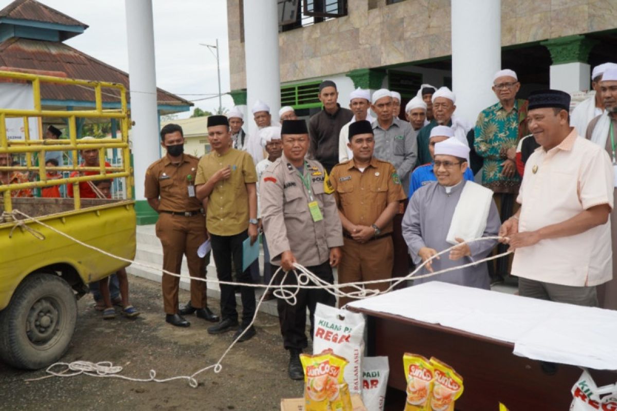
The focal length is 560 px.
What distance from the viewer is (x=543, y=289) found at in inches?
126

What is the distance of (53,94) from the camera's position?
13430mm

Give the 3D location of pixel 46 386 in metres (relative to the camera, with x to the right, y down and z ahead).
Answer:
(-2.04, 1.41, 4.36)

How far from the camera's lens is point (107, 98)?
1421cm

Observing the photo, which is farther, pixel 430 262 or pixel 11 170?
pixel 11 170

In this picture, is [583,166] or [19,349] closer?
[583,166]

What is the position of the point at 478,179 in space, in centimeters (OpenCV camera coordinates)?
(167, -26, 552)

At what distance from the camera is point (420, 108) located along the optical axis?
19.1 ft

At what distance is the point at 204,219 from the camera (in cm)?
568

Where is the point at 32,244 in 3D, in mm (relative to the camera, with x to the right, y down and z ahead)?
(-2194, 308, 4449)

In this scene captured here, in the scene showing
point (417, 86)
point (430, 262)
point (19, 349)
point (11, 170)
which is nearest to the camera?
point (430, 262)

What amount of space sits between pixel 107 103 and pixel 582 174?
13.2m

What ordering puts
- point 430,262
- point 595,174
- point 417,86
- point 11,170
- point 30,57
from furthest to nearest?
point 30,57 → point 417,86 → point 11,170 → point 430,262 → point 595,174

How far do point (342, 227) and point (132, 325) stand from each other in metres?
2.78

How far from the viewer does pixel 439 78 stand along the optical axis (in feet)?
39.0

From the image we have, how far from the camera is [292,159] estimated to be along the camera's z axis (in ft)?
14.1

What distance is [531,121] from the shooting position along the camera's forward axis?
10.1 ft

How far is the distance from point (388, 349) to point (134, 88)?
8.37 meters

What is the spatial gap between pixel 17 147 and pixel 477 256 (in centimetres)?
374

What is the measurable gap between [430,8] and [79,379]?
8056mm

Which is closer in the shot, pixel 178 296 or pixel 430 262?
pixel 430 262

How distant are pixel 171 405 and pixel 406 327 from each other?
194cm

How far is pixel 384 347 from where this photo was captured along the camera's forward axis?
3.05 m
